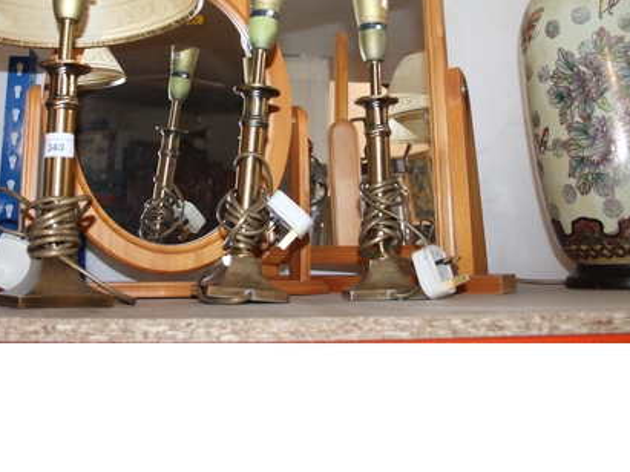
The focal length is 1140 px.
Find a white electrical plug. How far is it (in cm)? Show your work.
Position in the image: (436, 272)
Opposite edges: (420, 249), (451, 293)
Span in the image = √((451 − 420)² + (293 − 249)²) = 54 px
Physical span ≈ 5.1 cm
Depth = focal length × physical span / span in the image = 1140 × 5.1 / 54 = 107.7 cm
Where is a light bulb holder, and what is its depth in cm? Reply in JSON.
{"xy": [265, 8], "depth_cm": 113.1}
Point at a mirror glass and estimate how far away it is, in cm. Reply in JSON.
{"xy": [201, 143], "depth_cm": 122.8}
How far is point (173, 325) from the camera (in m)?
0.863
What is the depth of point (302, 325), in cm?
86.4
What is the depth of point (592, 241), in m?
1.215
